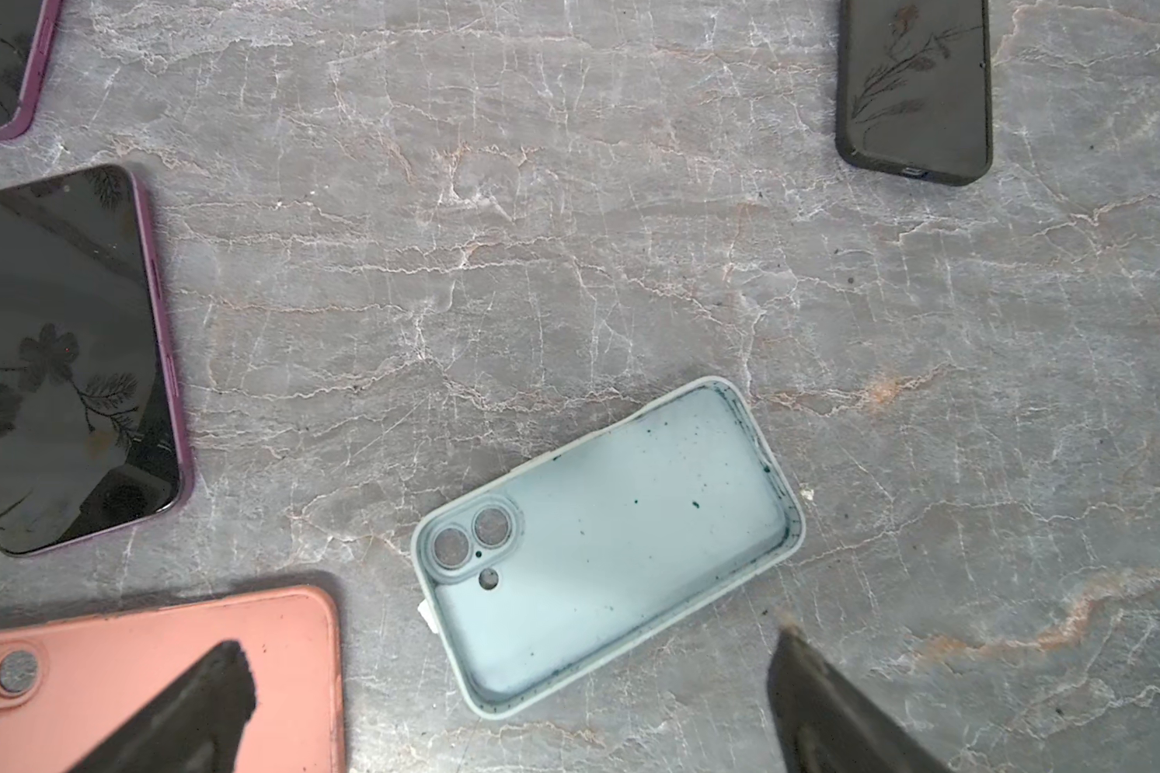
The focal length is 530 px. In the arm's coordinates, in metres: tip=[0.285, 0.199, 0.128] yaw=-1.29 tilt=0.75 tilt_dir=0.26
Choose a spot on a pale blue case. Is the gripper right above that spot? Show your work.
Pale blue case: at (614, 521)
Going straight down, the gripper lands at: (496, 598)
Error right in the picture: about 0.048 m
Error up in the picture: about 0.027 m
Picture right, in the arm's axes = (cos(yaw), sin(yaw)) = (cos(-1.29), sin(-1.29)) = (0.277, -0.961)
Picture up, in the arm's axes = (-sin(yaw), cos(yaw)) = (0.961, 0.277)
Move = error right * picture right + error up * picture up = 0.048 * (0.277, -0.961) + 0.027 * (0.961, 0.277) = (0.039, -0.039) m
Target = tip + move = (0.285, 0.199) + (0.039, -0.039) = (0.324, 0.160) m
Length of the move = sqrt(0.039^2 + (-0.039)^2) = 0.055 m
Lined up (within 0.02 m)? 0.055 >= 0.02, so no
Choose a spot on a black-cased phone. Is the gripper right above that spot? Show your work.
Black-cased phone: at (911, 53)
Going straight down, the gripper lands at: (496, 598)
Error right in the picture: about 0.216 m
Error up in the picture: about 0.245 m
Picture right, in the arm's axes = (cos(yaw), sin(yaw)) = (cos(-1.29), sin(-1.29)) = (0.277, -0.961)
Picture up, in the arm's axes = (-sin(yaw), cos(yaw)) = (0.961, 0.277)
Move = error right * picture right + error up * picture up = 0.216 * (0.277, -0.961) + 0.245 * (0.961, 0.277) = (0.295, -0.140) m
Target = tip + move = (0.285, 0.199) + (0.295, -0.140) = (0.580, 0.059) m
Length of the move = sqrt(0.295^2 + (-0.140)^2) = 0.327 m
Lined up (within 0.02 m)? 0.327 >= 0.02, so no
